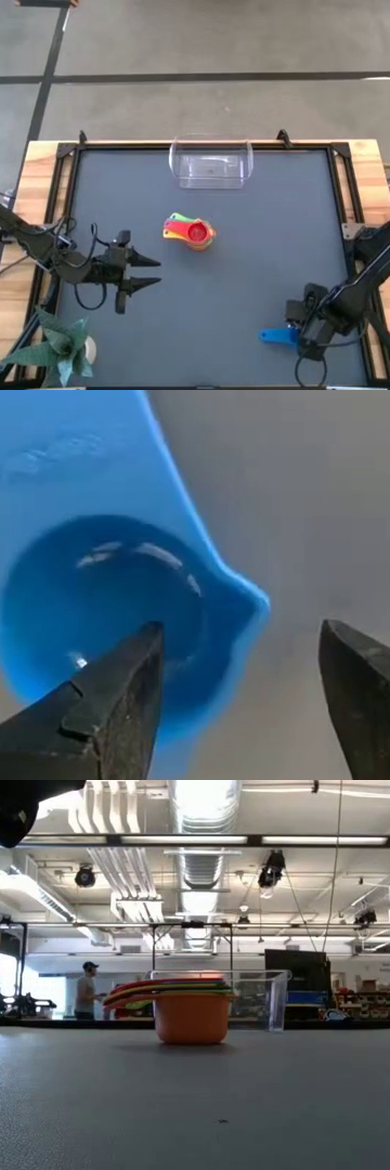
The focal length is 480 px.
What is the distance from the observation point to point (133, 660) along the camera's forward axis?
8.4 centimetres

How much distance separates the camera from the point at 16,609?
0.12 m

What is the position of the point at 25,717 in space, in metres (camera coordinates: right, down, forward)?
(-0.023, 0.018, 0.066)

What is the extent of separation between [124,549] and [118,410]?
0.03m

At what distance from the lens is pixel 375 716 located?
0.08 metres

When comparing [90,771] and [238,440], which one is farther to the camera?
[238,440]

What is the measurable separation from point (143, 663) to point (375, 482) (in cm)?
6.6

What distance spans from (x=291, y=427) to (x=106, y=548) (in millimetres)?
54

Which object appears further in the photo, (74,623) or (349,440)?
(74,623)

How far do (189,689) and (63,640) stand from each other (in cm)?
3.6

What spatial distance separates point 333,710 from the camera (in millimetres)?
98

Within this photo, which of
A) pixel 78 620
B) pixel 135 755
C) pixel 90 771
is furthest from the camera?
pixel 78 620

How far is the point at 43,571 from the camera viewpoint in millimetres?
123

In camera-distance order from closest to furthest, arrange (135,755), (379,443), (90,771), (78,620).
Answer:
(90,771)
(135,755)
(379,443)
(78,620)

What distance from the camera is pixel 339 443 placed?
0.11 m

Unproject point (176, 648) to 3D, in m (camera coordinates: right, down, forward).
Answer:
(-0.005, 0.017, 0.128)

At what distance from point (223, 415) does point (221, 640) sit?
56 mm

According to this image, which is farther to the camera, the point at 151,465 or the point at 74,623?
the point at 74,623

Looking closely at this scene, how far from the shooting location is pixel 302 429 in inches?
4.20

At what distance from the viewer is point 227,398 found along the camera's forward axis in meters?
0.11

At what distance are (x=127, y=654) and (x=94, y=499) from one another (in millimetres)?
43

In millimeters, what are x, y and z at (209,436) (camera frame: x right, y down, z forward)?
(4, -35, 112)

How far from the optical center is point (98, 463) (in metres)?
0.11
